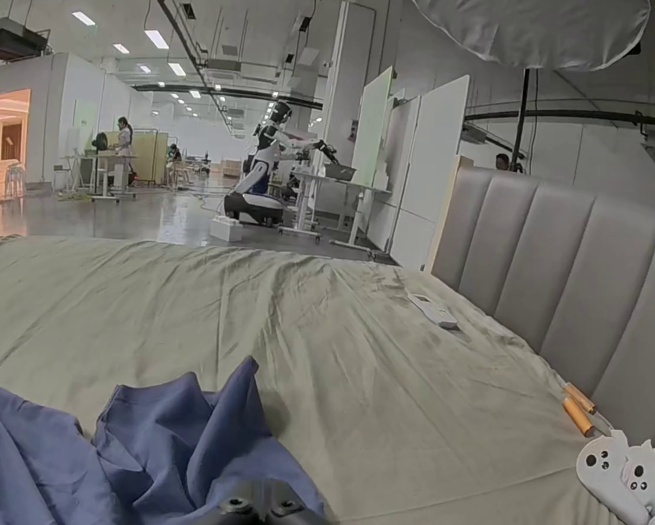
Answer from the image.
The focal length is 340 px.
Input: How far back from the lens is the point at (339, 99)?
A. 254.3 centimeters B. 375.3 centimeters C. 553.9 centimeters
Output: C
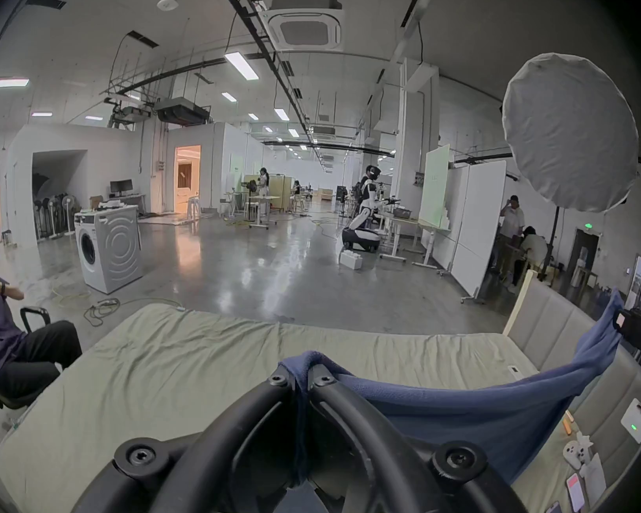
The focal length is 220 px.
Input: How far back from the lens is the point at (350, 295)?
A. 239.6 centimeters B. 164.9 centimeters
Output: A
